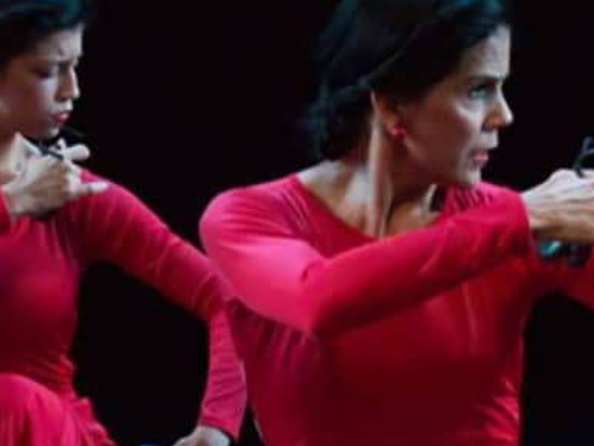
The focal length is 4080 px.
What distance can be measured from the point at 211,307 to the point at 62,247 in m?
0.31

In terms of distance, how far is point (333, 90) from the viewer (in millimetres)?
4323

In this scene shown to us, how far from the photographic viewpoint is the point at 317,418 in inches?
167

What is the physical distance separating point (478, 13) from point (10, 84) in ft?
5.91

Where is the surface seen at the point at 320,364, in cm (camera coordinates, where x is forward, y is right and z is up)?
(418, 2, -14)

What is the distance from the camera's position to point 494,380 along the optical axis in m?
4.20

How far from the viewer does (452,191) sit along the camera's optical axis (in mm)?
4435

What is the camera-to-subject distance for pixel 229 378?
5560 millimetres

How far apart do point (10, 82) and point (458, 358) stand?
70.3 inches

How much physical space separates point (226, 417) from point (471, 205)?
116 cm

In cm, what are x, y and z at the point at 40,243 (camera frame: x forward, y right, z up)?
(583, -36, -3)

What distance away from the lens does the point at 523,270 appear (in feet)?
13.5

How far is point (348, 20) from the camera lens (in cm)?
424

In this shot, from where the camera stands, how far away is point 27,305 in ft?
19.0

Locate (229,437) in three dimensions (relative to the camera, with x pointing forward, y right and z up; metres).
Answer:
(5.57, -0.09, -0.29)

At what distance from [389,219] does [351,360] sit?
259mm

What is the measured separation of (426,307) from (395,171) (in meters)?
0.24

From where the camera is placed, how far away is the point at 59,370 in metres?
5.94
